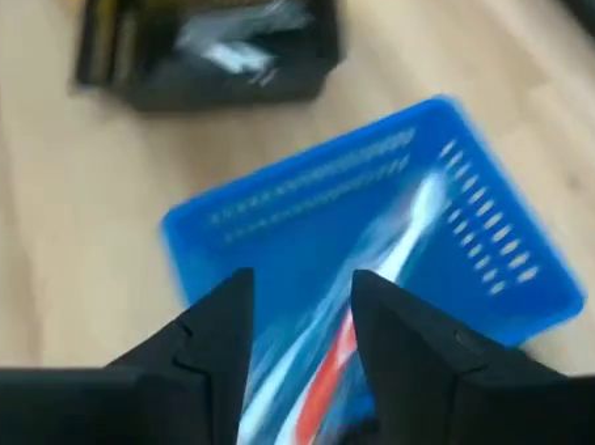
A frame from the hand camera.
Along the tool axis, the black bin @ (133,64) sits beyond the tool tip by twenty-two centimetres.
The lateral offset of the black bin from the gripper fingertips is eleven centimetres to the left.
